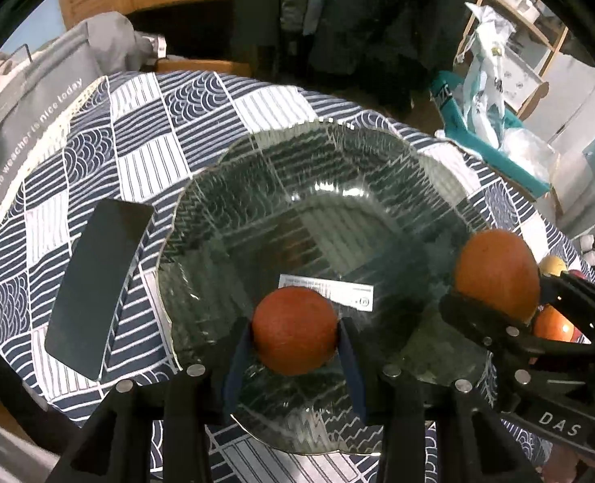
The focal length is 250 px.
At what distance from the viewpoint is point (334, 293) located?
18.1 cm

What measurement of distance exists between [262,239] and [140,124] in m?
0.210

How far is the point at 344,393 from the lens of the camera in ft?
0.499

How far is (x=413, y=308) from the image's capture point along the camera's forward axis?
18.1cm

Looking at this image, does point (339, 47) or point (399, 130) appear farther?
point (339, 47)

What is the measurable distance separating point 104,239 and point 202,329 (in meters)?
0.122

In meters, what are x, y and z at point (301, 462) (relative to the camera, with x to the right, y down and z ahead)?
(0.004, 0.150, 0.119)

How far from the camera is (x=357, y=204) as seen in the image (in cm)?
21.9

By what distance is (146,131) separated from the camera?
225 millimetres

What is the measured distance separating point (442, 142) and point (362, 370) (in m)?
0.284

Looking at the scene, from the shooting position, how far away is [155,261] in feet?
0.582

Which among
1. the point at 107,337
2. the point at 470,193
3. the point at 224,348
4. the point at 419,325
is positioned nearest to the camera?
the point at 224,348

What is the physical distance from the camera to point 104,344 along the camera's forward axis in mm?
131

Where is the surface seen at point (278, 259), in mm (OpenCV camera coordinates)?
(-15, 14, 191)

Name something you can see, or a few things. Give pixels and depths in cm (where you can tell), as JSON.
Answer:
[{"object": "blue-and-white patterned cloth", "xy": [141, 107], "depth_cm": 23.1}, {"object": "dark flat phone", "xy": [100, 285], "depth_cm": 15.1}, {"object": "large orange", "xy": [497, 269], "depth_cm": 9.0}, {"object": "small orange", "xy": [294, 330], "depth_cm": 10.0}, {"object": "white label", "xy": [347, 295], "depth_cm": 18.2}, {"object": "clear glass bowl", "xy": [253, 180]}]

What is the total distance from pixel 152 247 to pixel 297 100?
21.0cm

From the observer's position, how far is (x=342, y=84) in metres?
0.580

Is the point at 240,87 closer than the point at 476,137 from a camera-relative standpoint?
Yes
